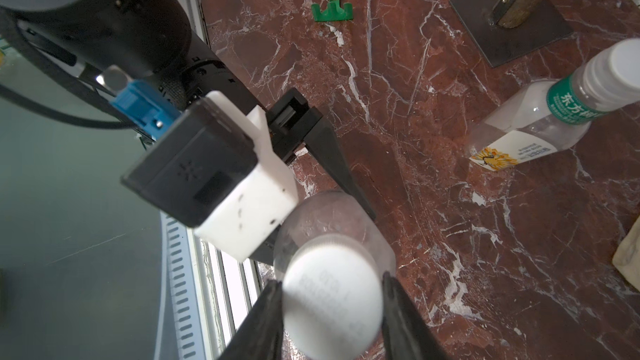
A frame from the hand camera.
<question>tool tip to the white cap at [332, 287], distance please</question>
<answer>about 0.8 cm</answer>
